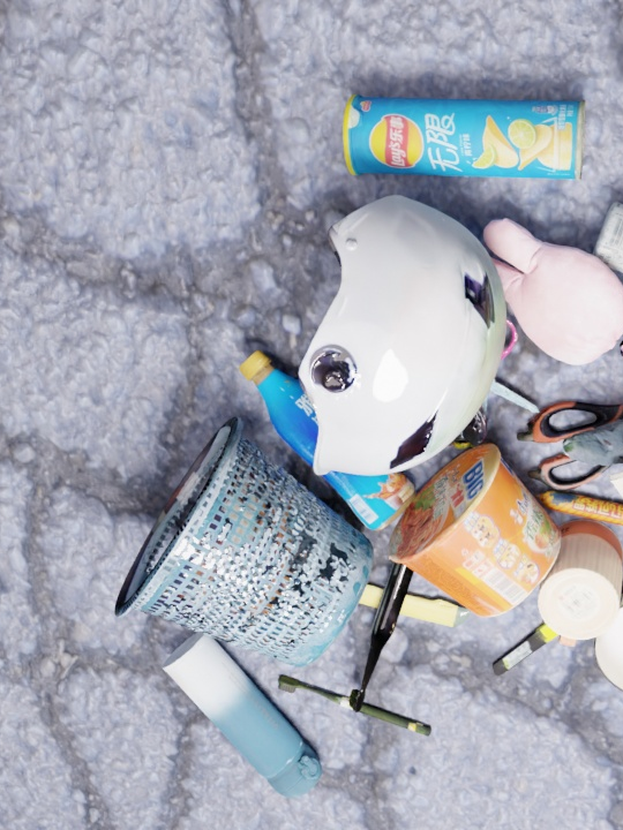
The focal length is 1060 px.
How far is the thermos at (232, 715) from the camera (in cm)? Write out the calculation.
Edges: (181, 645), (311, 789)
True size across the line of sight ~ 22.3 cm
Apparent size = sqrt((311 - 181)**2 + (789 - 645)**2) = 194 px
Depth = focal length * true size / apparent size = 1060 * 22.3 / 194 = 121.8 cm
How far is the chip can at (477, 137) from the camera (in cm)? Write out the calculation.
Edges: (342, 134), (581, 140)
True size across the line of sight ~ 21.4 cm
Apparent size = sqrt((581 - 342)**2 + (140 - 134)**2) = 239 px
Depth = focal length * true size / apparent size = 1060 * 21.4 / 239 = 94.9 cm
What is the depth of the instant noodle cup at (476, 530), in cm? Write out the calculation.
Edges: (497, 446), (413, 572)
True size across the line of sight ~ 14.9 cm
Apparent size = sqrt((497 - 413)**2 + (572 - 446)**2) = 151 px
Depth = focal length * true size / apparent size = 1060 * 14.9 / 151 = 104.6 cm
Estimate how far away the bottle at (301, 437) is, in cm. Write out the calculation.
Edges: (244, 360), (400, 516)
True size across the line of sight ~ 22.4 cm
Apparent size = sqrt((400 - 244)**2 + (516 - 360)**2) = 221 px
Depth = focal length * true size / apparent size = 1060 * 22.4 / 221 = 107.4 cm
